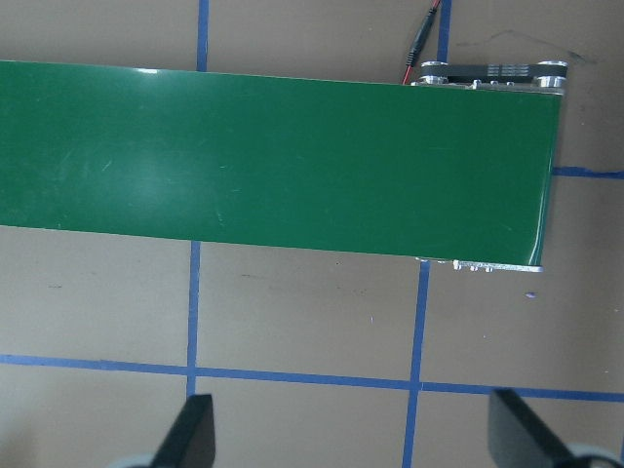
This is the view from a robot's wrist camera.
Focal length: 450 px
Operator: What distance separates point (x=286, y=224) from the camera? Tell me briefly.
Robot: The z-distance from the camera to point (x=286, y=224) is 16.1 inches.
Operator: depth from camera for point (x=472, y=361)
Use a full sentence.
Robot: The distance from the camera to point (x=472, y=361) comes out to 19.1 inches.
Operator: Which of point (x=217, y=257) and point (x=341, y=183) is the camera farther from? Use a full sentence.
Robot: Depth comparison of point (x=217, y=257) and point (x=341, y=183): the farther is point (x=217, y=257).
